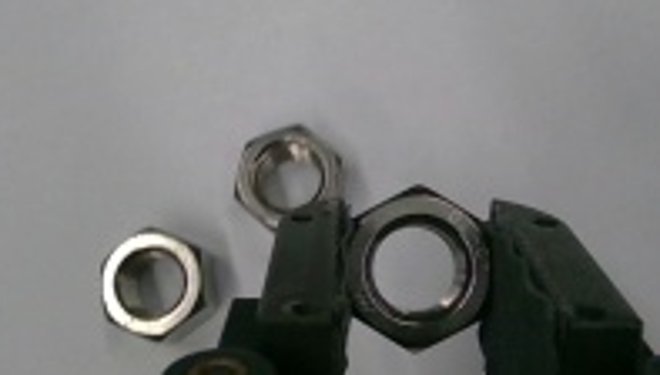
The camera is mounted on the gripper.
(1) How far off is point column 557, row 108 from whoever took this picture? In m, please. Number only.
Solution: 0.156
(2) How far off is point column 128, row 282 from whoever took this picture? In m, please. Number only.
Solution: 0.152
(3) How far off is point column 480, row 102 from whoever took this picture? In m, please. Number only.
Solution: 0.158
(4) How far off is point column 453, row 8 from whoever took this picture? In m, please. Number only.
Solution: 0.163
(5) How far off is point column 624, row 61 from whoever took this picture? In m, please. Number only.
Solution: 0.157
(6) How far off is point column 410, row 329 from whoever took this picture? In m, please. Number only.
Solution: 0.092
